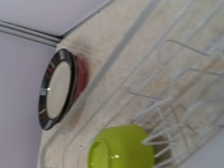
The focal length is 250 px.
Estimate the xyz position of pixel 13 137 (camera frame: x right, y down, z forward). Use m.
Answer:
(-0.331, 0.178, 0.787)

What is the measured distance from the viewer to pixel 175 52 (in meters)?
0.365

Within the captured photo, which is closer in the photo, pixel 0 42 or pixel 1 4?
pixel 1 4

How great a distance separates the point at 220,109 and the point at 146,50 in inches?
7.16

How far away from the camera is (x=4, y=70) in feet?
2.644

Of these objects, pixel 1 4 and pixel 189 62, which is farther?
pixel 1 4

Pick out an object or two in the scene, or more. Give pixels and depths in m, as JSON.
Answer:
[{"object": "black-rimmed plate", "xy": [55, 90], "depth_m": 0.695}, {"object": "red plate", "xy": [81, 75], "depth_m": 0.594}]

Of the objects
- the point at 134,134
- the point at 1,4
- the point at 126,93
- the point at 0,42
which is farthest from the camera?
the point at 0,42

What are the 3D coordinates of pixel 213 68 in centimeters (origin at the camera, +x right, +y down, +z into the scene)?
(12.6, -2.0, 30.1)

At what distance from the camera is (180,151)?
31.4 centimetres

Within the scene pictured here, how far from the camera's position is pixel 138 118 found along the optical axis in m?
0.402

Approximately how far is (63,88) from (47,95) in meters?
0.094

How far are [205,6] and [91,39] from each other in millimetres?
354

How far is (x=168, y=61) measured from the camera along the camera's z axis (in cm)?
37.2

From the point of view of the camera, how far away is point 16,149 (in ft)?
2.584

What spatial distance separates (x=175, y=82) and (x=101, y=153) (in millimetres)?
142

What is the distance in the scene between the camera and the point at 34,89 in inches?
33.70

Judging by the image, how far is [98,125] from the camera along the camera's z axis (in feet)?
1.653
